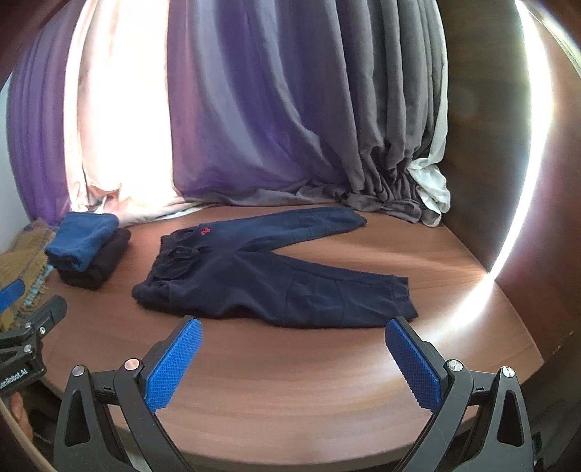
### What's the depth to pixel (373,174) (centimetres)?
54.3 centimeters.

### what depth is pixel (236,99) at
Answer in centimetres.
46.8 centimeters.

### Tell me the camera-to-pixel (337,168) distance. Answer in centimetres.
58.6 centimeters.

